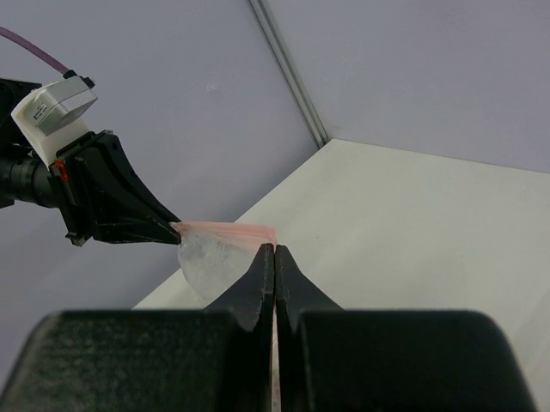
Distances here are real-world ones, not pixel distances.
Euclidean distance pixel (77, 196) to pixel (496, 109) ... 560 millimetres
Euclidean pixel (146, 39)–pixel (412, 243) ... 620 millimetres
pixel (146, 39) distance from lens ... 653 millimetres
